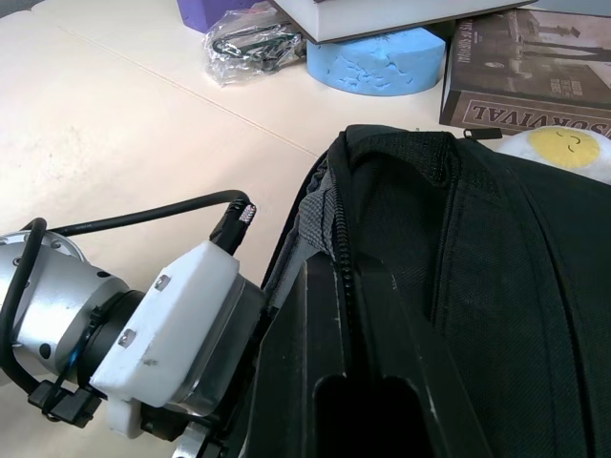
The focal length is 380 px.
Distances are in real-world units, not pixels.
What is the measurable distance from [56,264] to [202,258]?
0.10 m

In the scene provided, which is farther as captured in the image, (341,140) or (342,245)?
(341,140)

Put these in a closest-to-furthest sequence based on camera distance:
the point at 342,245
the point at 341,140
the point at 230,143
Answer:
the point at 342,245 < the point at 341,140 < the point at 230,143

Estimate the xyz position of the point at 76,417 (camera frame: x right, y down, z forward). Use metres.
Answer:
(-0.090, 0.075, 0.144)

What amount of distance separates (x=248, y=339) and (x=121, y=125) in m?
0.31

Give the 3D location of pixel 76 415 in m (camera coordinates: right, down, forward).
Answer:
(-0.090, 0.074, 0.144)

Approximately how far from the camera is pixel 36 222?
165 millimetres

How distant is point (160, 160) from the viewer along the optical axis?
0.32 metres

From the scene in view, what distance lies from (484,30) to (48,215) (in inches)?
17.24

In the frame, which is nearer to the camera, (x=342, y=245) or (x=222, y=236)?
(x=342, y=245)

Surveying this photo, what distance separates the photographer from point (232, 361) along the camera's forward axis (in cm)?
11.3

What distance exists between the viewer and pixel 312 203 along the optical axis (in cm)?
11.2

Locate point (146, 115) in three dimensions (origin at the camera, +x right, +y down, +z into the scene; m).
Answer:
(-0.153, -0.105, 0.356)

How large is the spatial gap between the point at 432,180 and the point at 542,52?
0.34m

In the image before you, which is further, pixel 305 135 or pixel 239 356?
pixel 305 135

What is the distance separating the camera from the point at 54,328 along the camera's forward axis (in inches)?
5.80

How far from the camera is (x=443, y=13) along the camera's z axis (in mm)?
365

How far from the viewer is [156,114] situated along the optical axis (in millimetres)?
357

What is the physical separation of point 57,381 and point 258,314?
95mm

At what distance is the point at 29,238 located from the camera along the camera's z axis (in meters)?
0.16

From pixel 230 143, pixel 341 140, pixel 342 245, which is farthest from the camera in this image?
pixel 230 143

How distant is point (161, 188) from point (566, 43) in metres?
0.40

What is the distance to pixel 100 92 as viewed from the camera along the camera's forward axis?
0.38m
